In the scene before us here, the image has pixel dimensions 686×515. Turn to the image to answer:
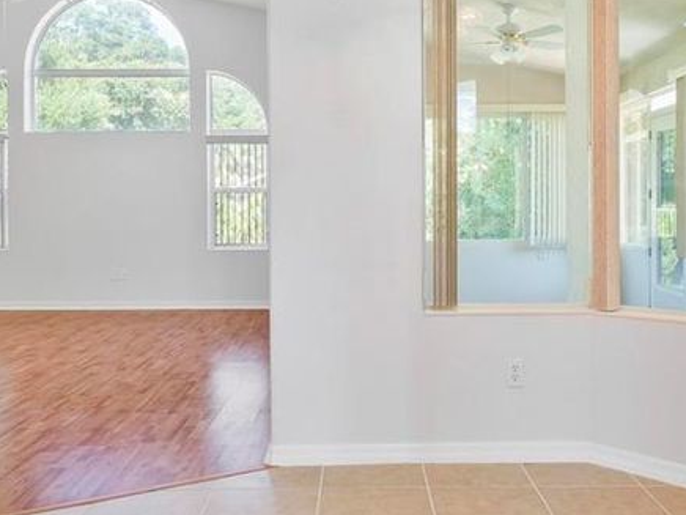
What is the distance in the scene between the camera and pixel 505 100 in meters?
3.22

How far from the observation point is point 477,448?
316 cm

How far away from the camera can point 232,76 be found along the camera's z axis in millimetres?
8543

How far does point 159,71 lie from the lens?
860 centimetres

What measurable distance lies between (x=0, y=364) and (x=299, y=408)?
11.8ft

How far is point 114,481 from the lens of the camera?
123 inches

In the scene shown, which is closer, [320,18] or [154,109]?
[320,18]

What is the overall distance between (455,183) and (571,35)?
0.88 metres

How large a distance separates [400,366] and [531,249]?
2.71ft

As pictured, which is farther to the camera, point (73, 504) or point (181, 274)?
point (181, 274)

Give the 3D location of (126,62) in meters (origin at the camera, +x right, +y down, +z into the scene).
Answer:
(-2.66, -2.44, 8.65)

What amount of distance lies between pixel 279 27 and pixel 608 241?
5.78 feet

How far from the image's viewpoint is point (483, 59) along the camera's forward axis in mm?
3189

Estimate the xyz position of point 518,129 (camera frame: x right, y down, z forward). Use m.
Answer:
(0.84, -0.61, 3.23)

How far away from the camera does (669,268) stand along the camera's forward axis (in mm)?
3020

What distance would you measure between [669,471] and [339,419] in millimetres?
1432

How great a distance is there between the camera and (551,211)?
3.23 metres

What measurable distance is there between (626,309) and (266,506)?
1.75 metres

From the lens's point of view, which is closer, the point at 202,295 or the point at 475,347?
the point at 475,347

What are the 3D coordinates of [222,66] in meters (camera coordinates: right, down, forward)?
(-1.46, -2.36, 8.52)

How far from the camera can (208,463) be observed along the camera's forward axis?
10.9 feet
